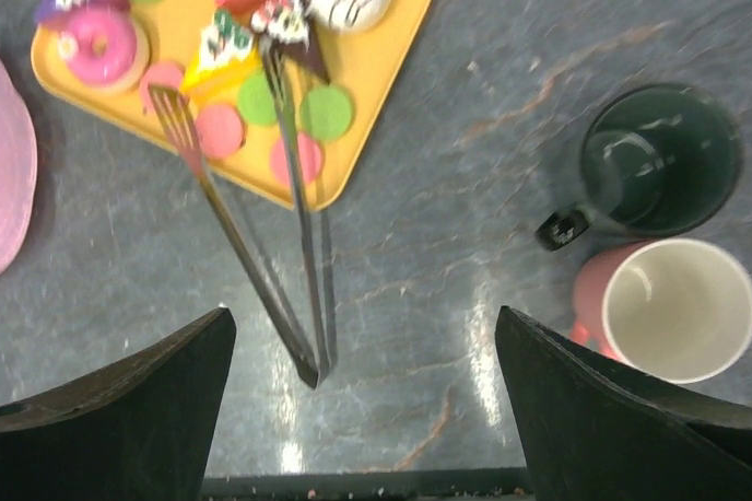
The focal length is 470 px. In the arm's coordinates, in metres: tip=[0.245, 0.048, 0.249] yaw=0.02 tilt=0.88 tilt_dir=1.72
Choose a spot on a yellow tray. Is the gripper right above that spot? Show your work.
Yellow tray: at (386, 46)
Where the gripper would land: (411, 281)
Gap right in the picture ≈ -0.017 m
Gap up in the picture ≈ 0.189 m
Picture right, in the arm's axes = (cos(yaw), sin(yaw)) = (cos(0.02), sin(0.02)) = (1.000, 0.020)
Picture up, in the arm's axes = (-sin(yaw), cos(yaw)) = (-0.020, 1.000)
Move = gap right × picture right + gap up × picture up = -0.017 × (1.000, 0.020) + 0.189 × (-0.020, 1.000) = (-0.021, 0.189) m
New position = tip + move = (0.245, 0.048) + (-0.021, 0.189) = (0.224, 0.237) m
Distance to move = √((-0.021)² + 0.189²) = 0.190 m
Lined up (within 0.02 m)? 0.190 ≥ 0.02, so no
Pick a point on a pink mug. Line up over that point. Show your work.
Pink mug: at (666, 294)
Where the gripper would land: (411, 281)
Gap right in the picture ≈ 0.181 m
Gap up in the picture ≈ -0.009 m
Picture right, in the arm's axes = (cos(yaw), sin(yaw)) = (cos(0.02), sin(0.02)) = (1.000, 0.020)
Picture up, in the arm's axes = (-sin(yaw), cos(yaw)) = (-0.020, 1.000)
Move = gap right × picture right + gap up × picture up = 0.181 × (1.000, 0.020) + (-0.009) × (-0.020, 1.000) = (0.181, -0.005) m
New position = tip + move = (0.245, 0.048) + (0.181, -0.005) = (0.426, 0.043) m
Distance to move = √(0.181² + (-0.005)²) = 0.181 m
Lined up before moving (within 0.02 m)? 0.181 ≥ 0.02, so no
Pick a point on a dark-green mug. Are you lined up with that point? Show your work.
Dark-green mug: at (662, 141)
Where the gripper would land: (411, 281)
Gap right in the picture ≈ 0.180 m
Gap up in the picture ≈ 0.099 m
Picture right, in the arm's axes = (cos(yaw), sin(yaw)) = (cos(0.02), sin(0.02)) = (1.000, 0.020)
Picture up, in the arm's axes = (-sin(yaw), cos(yaw)) = (-0.020, 1.000)
Move = gap right × picture right + gap up × picture up = 0.180 × (1.000, 0.020) + 0.099 × (-0.020, 1.000) = (0.178, 0.103) m
New position = tip + move = (0.245, 0.048) + (0.178, 0.103) = (0.423, 0.151) m
Distance to move = √(0.178² + 0.103²) = 0.206 m
Lined up (within 0.02 m)? 0.206 ≥ 0.02, so no
